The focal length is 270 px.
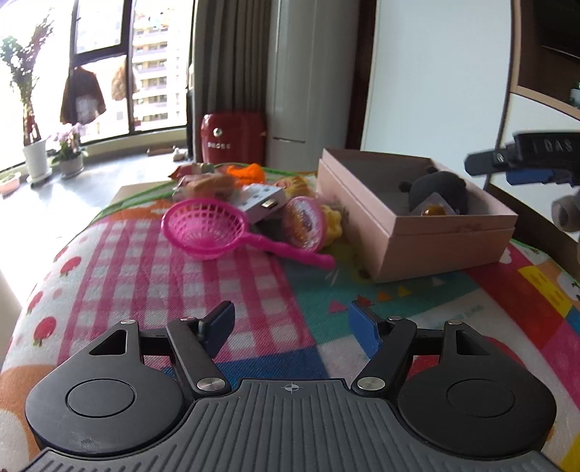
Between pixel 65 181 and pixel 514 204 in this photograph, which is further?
pixel 65 181

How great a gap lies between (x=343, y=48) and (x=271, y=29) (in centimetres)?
28.6

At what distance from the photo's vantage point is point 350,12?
73.8 centimetres

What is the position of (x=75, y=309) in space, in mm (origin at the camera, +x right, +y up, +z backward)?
(-184, -59, -170)

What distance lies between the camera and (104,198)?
5.163ft

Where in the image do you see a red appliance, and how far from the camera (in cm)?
[232, 138], 96.2 cm

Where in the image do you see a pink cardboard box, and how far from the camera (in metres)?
[449,232], 0.224 metres

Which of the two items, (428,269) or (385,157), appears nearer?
(428,269)

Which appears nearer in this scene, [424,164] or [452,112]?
[424,164]

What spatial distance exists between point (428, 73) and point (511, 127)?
9.91 inches

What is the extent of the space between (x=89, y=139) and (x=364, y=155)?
3.17 meters

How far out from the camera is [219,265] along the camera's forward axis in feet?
0.81

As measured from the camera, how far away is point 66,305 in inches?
6.77

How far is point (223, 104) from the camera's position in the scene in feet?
3.53

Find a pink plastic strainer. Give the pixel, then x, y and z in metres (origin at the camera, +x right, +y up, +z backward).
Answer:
(206, 228), at (-0.087, 0.011, -0.268)

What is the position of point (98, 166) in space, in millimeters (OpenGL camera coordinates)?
(-1901, 722, -2094)

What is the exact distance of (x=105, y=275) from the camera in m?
0.21

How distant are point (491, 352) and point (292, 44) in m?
1.03

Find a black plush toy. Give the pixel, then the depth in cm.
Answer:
(438, 187), 30.1 cm

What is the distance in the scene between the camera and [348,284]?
23.7 cm

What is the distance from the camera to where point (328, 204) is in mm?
336
